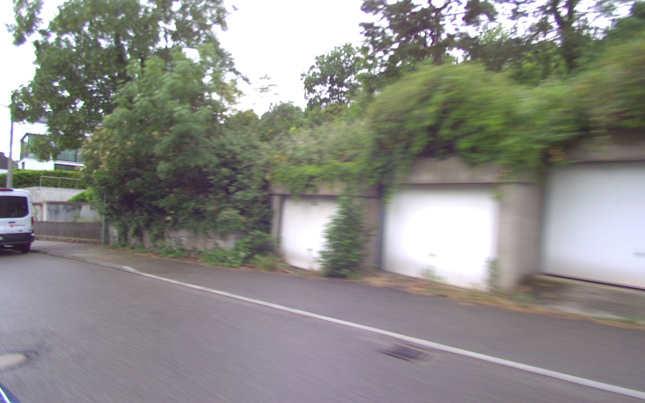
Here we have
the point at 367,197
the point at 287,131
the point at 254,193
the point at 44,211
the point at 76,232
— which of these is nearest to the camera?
the point at 367,197

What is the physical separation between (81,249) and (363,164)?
12621 millimetres

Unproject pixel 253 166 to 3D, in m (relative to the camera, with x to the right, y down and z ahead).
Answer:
(-2.17, -1.05, 11.82)

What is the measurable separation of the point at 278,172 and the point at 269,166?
1130 mm

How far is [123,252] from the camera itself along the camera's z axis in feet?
44.4

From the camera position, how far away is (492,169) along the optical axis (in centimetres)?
724

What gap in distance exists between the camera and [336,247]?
31.4ft

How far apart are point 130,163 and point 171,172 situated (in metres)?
2.86

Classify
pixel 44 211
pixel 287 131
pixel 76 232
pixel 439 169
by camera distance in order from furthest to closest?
1. pixel 44 211
2. pixel 76 232
3. pixel 287 131
4. pixel 439 169

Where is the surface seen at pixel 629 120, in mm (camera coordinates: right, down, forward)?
(4770, -1232, 6141)

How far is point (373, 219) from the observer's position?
9.46m

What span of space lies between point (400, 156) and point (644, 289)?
4.83m

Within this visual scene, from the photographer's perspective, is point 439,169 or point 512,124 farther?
point 439,169

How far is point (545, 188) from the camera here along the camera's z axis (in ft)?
25.2

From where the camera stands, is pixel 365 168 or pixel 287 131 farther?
pixel 287 131

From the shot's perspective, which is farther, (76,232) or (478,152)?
(76,232)

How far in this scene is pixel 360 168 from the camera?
9.10m

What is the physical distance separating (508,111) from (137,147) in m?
10.3

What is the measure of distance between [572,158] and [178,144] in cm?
989

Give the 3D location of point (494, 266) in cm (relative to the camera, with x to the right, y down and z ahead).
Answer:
(321, 119, 723)

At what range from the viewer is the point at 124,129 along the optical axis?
38.2 feet

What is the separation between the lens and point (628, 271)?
21.9 feet

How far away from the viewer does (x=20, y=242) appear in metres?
14.2
